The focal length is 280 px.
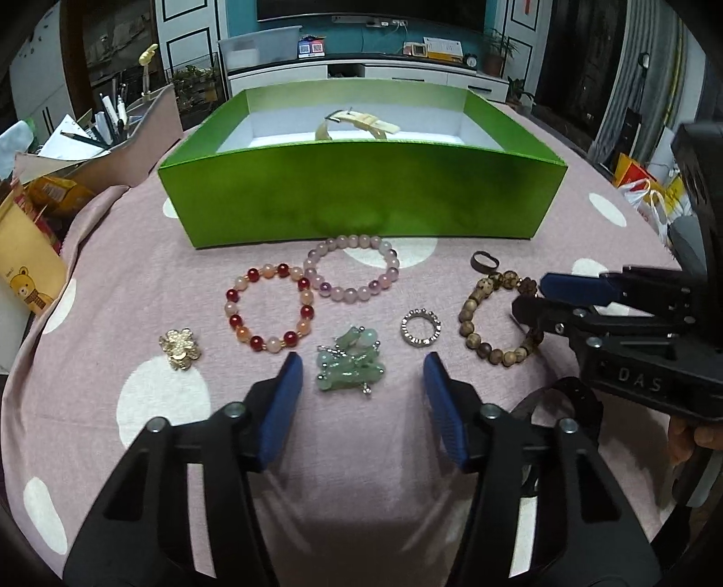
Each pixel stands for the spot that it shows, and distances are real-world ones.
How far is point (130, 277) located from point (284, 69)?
1.689 meters

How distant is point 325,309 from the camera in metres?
0.158

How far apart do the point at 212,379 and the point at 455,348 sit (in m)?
0.134

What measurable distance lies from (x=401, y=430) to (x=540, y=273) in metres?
0.153

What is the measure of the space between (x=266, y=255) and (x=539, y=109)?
312.0 cm

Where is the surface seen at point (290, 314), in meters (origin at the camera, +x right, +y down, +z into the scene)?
(-0.041, 0.017, 0.155)

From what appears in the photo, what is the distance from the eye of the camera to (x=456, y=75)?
4.828 feet

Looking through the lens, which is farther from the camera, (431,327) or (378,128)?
(378,128)

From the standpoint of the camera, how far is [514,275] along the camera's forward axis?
0.167m

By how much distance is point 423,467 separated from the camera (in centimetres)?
10.6

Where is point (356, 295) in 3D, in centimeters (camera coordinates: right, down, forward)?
(-0.3, 0.5, 16.0)

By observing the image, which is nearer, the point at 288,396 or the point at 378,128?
the point at 288,396

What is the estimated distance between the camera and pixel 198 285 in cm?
16.6

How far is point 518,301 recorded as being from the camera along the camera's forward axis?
0.471 feet

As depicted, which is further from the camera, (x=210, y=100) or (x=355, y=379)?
(x=210, y=100)

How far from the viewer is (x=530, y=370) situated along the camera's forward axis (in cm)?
13.5

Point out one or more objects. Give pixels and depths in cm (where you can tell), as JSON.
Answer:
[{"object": "white cabinet", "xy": [407, 72], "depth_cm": 142.3}, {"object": "silver ring", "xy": [409, 334]}, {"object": "cream watch", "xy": [362, 124], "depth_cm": 19.9}, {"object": "green box", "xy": [362, 199], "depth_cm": 16.6}, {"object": "lilac bracelet", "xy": [336, 295]}, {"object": "gold flower brooch", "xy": [180, 349], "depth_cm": 12.5}]

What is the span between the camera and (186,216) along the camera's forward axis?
0.161 meters
